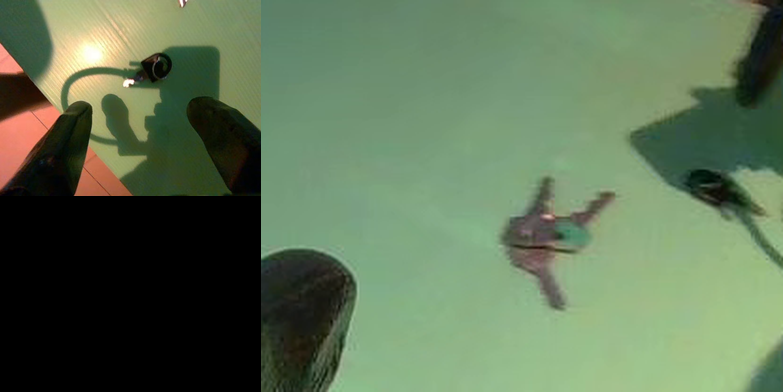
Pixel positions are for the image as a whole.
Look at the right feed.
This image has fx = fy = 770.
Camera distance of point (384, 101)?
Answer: Along the camera's viewing axis, point (384, 101) is 42.3 centimeters out.
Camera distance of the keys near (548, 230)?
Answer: Along the camera's viewing axis, the keys near (548, 230) is 36.2 centimeters out.
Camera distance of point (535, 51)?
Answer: Along the camera's viewing axis, point (535, 51) is 46.5 centimeters out.
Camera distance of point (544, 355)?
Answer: Along the camera's viewing axis, point (544, 355) is 31.8 centimeters out.
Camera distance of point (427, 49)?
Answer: Along the camera's viewing axis, point (427, 49) is 45.9 centimeters out.
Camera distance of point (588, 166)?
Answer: Along the camera's viewing axis, point (588, 166) is 39.9 centimeters out.
